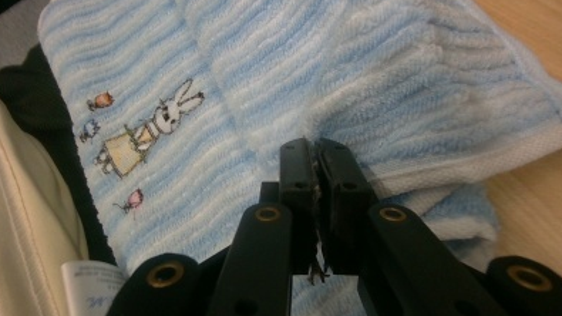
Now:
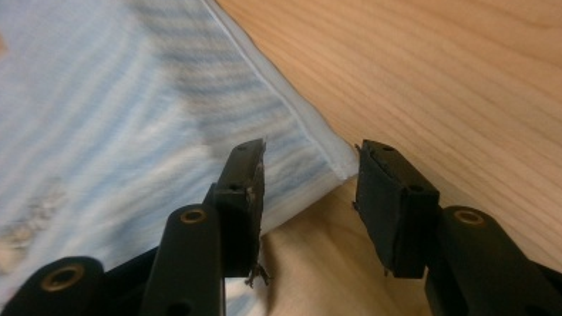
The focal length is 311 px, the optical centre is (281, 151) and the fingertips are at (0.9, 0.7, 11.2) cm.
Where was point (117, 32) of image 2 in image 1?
out of view
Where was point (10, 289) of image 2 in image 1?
[124, 192]
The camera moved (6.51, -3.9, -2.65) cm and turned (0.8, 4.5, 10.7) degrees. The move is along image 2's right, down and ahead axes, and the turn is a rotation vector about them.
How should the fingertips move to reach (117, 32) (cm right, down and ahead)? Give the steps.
Match in image 1: out of view, so can't triangulate
Estimated depth ≈ 19.9 cm
Right of the camera ≈ -10.6 cm
Down from the camera ≈ -7.8 cm
From the fingertips = (right, down, depth) − fingertips = (-10.6, -7.8, 19.9) − (0.9, 0.7, 11.2) = (-11.5, -8.5, 8.7) cm
Between the fingers? no
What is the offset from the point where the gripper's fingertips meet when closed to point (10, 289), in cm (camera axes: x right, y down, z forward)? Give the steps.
Match in image 1: (124, 192)
Lens distortion: small
With the camera's turn undone = (124, 192) rotated by (-0.8, -4.5, -10.7) degrees = (103, 230)
Shift in x = 103 − 10 = 93 px
Pixels from centre = 103 − 281 = -178 px
Depth = (focal length × move right − pixels from centre × move ahead) ÷ shift = (311 × 6.51 − (-178) × (-2.65)) ÷ 93 = (2024.61 − 471.7) ÷ 93 = 1552.91 ÷ 93 = 16.7 cm
Right of the camera ≈ -14.7 cm
Down from the camera ≈ 7.5 cm
From the fingertips = (right, down, depth) − fingertips = (-14.7, 7.5, 16.7) − (0.9, 0.7, 11.2) = (-15.6, 6.8, 5.5) cm
Between the fingers? no
